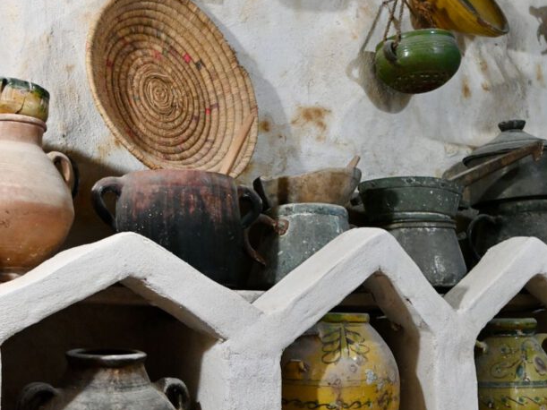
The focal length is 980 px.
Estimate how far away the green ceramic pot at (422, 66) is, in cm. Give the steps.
Edges: (372, 62), (461, 62)
Actual size ≈ 22.2 cm
Size in pixels = 461 − 372 = 89 px
Depth = focal length × actual size / size in pixels = 980 × 22.2 / 89 = 244.4 cm
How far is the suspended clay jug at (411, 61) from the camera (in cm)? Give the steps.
Edges: (372, 60), (461, 60)
Actual size ≈ 22.3 cm
Size in pixels = 461 − 372 = 89 px
Depth = focal length × actual size / size in pixels = 980 × 22.3 / 89 = 245.6 cm
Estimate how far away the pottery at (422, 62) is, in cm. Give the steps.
Edges: (372, 62), (461, 62)
Actual size ≈ 22.2 cm
Size in pixels = 461 − 372 = 89 px
Depth = focal length × actual size / size in pixels = 980 × 22.2 / 89 = 244.4 cm
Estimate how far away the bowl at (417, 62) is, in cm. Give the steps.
Edges: (372, 61), (461, 61)
Actual size ≈ 22.2 cm
Size in pixels = 461 − 372 = 89 px
Depth = focal length × actual size / size in pixels = 980 × 22.2 / 89 = 244.4 cm
